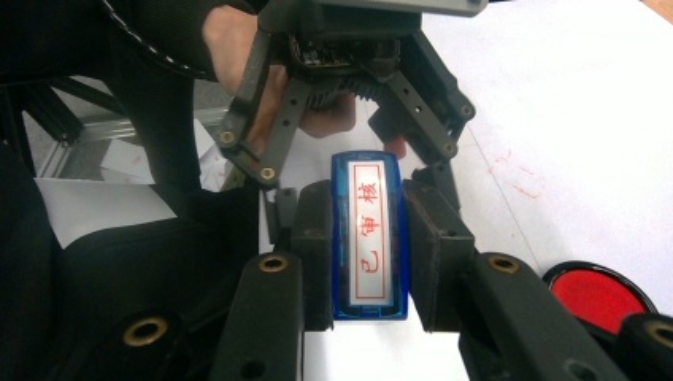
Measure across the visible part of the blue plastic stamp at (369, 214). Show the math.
Actual span ≈ 4.4 cm
Edges: (369, 151), (369, 318)
Span in the image = 318 − 151 = 167 px
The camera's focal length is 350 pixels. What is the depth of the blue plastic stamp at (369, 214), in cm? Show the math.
Distance from the camera = focal length × actual span / span in the image = 350 × 4.4 / 167 = 9.2 cm
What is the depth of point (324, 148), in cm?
32.2
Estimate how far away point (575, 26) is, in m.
0.42
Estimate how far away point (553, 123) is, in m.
0.33
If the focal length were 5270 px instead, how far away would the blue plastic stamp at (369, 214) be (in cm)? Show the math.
Distance from the camera = focal length × actual span / span in the image = 5270 × 4.4 / 167 = 138.9 cm
